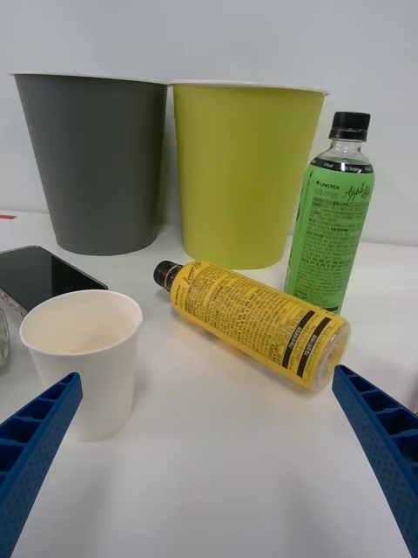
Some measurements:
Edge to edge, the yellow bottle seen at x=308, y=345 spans 0.060 m.
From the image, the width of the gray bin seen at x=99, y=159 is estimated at 0.164 m.
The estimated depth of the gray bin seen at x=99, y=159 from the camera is 0.428 m.
